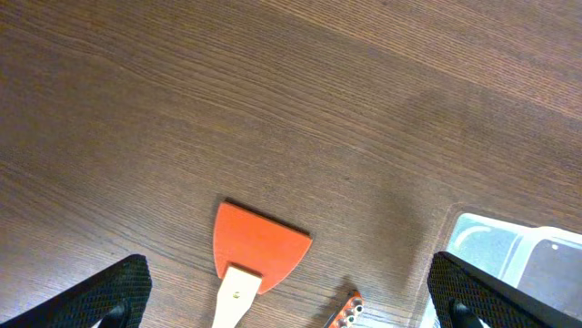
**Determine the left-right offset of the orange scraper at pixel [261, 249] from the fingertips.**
3.0 centimeters left

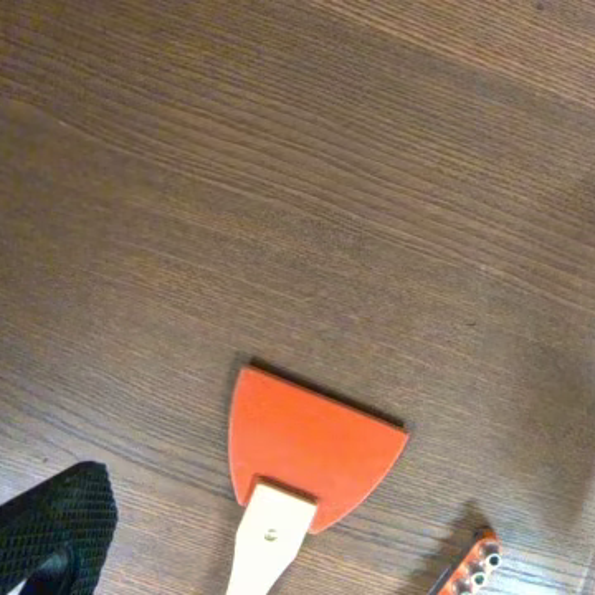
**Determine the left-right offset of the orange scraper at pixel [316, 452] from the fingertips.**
3.0 centimeters left

